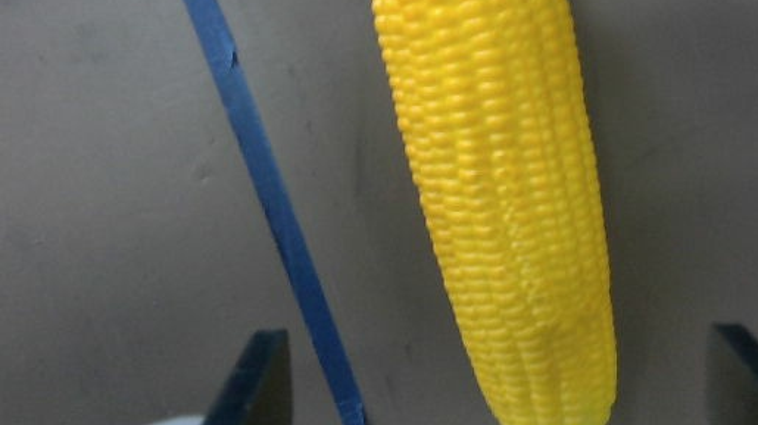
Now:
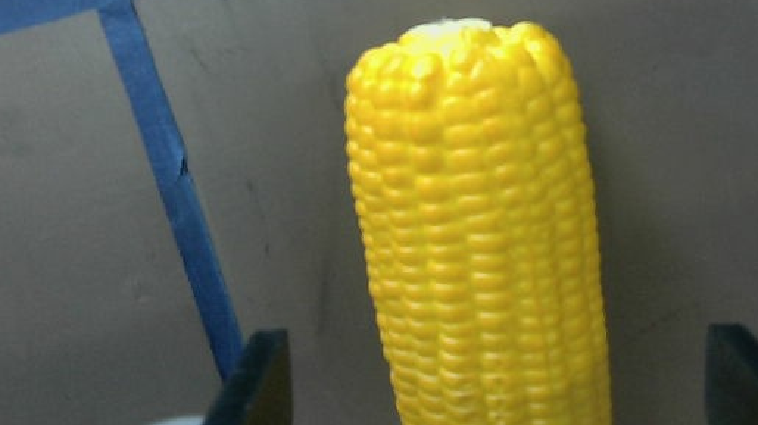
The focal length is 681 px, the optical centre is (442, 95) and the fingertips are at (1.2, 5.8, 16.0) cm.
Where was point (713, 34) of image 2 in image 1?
out of view
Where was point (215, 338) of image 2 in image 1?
[269, 209]
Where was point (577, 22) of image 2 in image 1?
out of view
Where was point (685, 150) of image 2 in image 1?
[652, 4]
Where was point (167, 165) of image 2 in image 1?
[220, 59]
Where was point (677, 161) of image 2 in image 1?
[646, 13]
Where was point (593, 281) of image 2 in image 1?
[579, 101]
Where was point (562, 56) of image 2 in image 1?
out of view
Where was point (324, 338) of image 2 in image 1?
[361, 199]
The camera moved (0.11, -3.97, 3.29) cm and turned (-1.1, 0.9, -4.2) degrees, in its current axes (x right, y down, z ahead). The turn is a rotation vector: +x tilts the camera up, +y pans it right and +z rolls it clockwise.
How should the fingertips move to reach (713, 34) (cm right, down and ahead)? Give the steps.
In image 1: out of view, so can't triangulate
Depth ≈ 16.4 cm
Right of the camera = (x - centre x) * depth / focal length = (713 - 442) * 16.4 / 681 = 6.5 cm
Down from the camera = (y - centre y) * depth / focal length = (34 - 95) * 16.4 / 681 = -1.5 cm
Offset = (right, down, depth) - fingertips = (6.5, -1.5, 16.4) - (1.2, 5.8, 16.0) = (5.3, -7.3, 0.4) cm
Between the fingers? no
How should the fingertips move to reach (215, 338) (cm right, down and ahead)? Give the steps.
In image 1: (269, 209)
Lens distortion: small
Corrected for the turn = (269, 209) rotated by (1.1, -0.9, 4.2) degrees = (251, 183)
Shift in y = 183 - 338 = -155 px
Pixels from centre = 183 - 95 = 88 px
Depth = (focal length * move down - pixels from centre * move ahead) / shift = (681 * (-3.97) - 88 * 3.29) / (-155) = (-2703.57 - 289.52) / (-155) = -2993.09 / (-155) = 19.3 cm
Right of the camera = (x - centre x) * depth / focal length = (215 - 442) * 19.3 / 681 = -6.4 cm
Down from the camera = (y - centre y) * depth / focal length = (338 - 95) * 19.3 / 681 = 6.9 cm
Offset = (right, down, depth) - fingertips = (-6.4, 6.9, 19.3) - (1.2, 5.8, 16.0) = (-7.6, 1.1, 3.3) cm
Between the fingers? no
